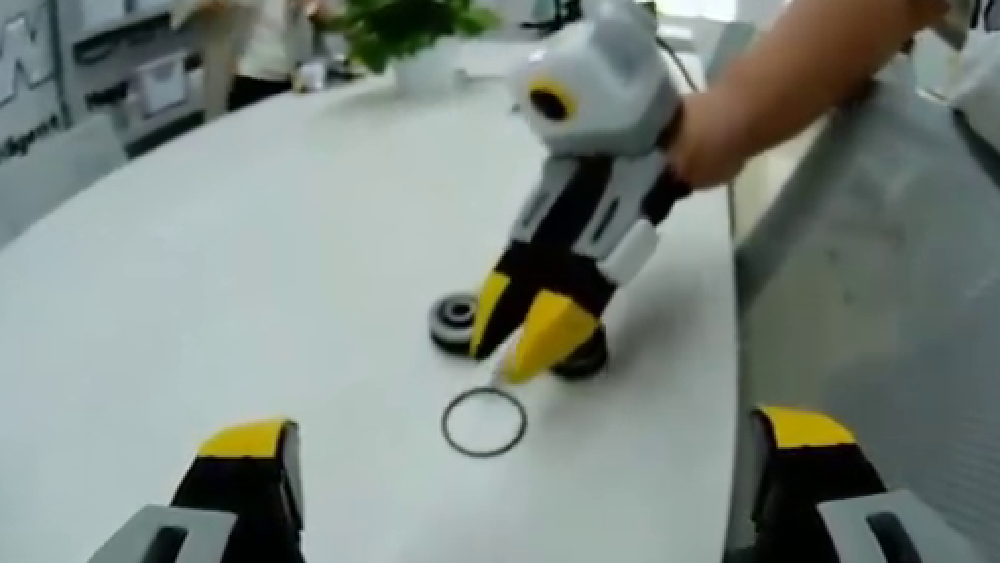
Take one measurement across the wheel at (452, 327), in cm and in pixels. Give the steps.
True size ≈ 3.7 cm
Opposite edges: (452, 296), (452, 355)
Size in pixels = 355 - 296 = 59 px
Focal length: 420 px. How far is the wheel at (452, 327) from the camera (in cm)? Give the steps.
Distance from the camera = focal length · true size / size in pixels = 420 · 3.7 / 59 = 26.3 cm
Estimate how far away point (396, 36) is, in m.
0.765
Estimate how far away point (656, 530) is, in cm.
14.6
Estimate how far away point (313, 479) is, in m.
0.166
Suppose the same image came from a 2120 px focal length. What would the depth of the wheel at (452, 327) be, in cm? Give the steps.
Distance from the camera = focal length · true size / size in pixels = 2120 · 3.7 / 59 = 132.9 cm
